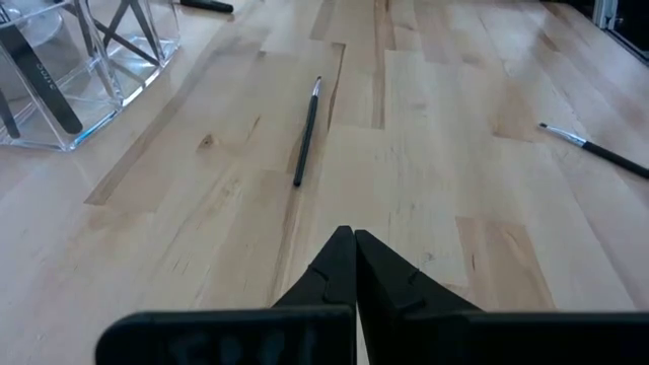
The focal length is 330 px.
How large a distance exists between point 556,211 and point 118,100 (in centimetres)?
32.2

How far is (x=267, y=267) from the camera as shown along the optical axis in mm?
168

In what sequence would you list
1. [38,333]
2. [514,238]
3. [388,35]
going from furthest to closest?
[388,35], [514,238], [38,333]

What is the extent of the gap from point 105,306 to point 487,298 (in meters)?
0.182

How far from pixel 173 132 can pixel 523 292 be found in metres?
0.242

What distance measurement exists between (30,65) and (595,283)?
0.353 meters

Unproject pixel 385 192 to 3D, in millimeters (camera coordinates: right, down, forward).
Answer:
(38, 4, 211)

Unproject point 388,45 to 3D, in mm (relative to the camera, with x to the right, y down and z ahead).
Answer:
(70, -160, 374)

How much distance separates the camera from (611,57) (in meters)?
0.402

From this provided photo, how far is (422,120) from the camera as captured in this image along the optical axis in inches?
10.72

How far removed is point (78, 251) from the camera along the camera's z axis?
0.165 m

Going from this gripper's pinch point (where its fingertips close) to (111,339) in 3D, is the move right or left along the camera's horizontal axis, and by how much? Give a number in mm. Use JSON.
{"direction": "left", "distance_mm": 34}

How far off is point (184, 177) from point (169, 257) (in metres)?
0.058

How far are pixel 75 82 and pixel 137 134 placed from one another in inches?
3.39

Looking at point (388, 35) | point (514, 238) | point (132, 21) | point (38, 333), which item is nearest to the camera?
point (38, 333)

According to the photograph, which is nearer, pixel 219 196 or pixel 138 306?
pixel 138 306

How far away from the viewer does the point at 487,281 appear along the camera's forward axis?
0.171 meters

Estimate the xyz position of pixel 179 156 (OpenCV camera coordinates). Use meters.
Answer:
(-0.099, -0.019, 0.219)

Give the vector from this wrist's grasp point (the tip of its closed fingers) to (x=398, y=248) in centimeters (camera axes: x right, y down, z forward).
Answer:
(2.9, 1.6, 7.2)

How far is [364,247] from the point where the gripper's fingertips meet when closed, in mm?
21

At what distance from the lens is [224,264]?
0.167 meters

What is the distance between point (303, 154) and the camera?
0.229 m

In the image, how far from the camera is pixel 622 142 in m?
0.273

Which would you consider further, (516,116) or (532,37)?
(532,37)

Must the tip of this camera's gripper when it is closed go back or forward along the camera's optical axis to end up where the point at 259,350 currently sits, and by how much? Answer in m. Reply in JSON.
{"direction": "back", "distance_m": 0.073}

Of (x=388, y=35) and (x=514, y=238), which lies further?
(x=388, y=35)

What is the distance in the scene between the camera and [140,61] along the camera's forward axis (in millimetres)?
286
